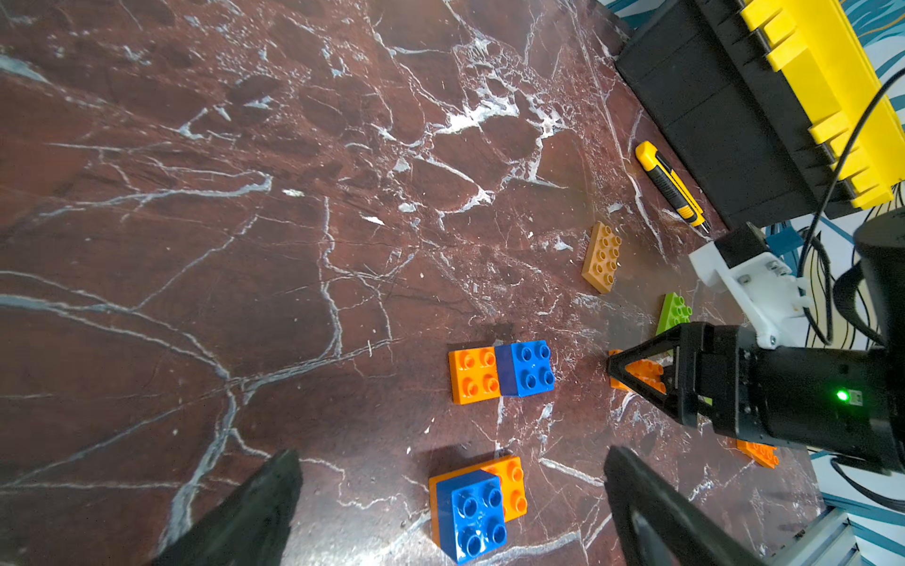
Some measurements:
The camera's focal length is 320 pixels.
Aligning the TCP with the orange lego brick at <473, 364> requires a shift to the right.
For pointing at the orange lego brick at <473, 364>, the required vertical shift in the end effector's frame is down.
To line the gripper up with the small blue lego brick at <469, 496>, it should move 1 centimeter right and 8 centimeters down.
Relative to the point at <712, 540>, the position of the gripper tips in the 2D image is higher.
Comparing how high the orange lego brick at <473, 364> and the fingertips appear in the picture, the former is higher.
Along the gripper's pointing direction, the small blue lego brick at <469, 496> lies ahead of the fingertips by 4 centimeters.
